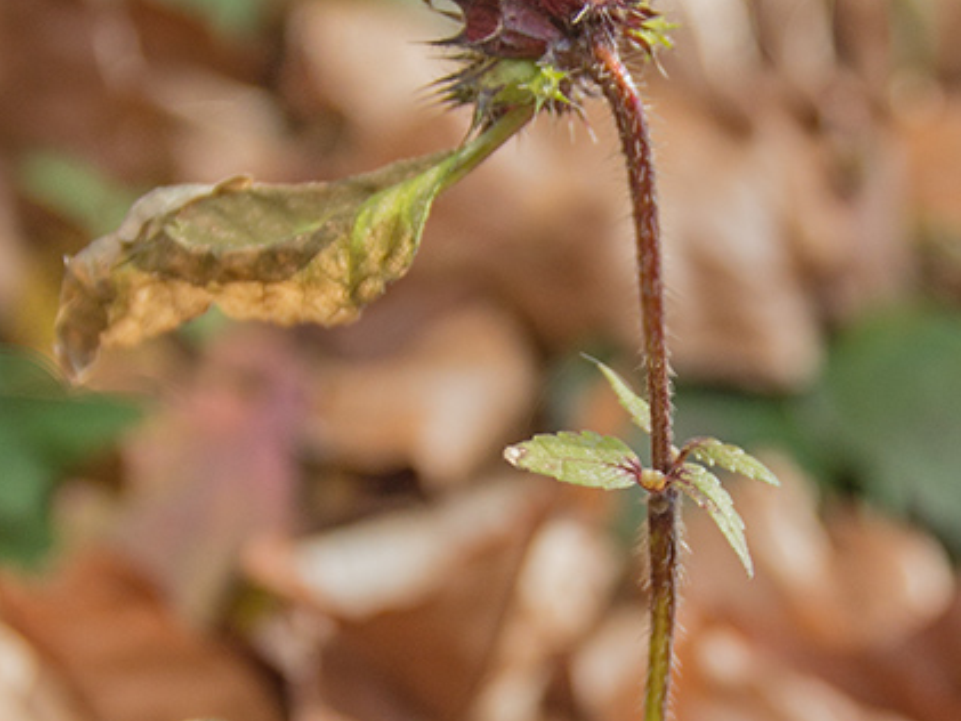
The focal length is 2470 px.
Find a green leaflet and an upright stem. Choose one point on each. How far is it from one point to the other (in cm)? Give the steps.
Green leaflet: pixel (254, 249), depth: about 20.3 cm
Upright stem: pixel (653, 703), depth: about 21.8 cm
Offset across the image: about 5.0 cm
Depth offset = 21.8 - 20.3 = 1.5 cm
Straight-line distance = sqrt(offset across the image^2 + depth offset^2) = sqrt(5.0^2 + 1.5^2) = 5.2 cm
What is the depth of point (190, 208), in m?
0.202
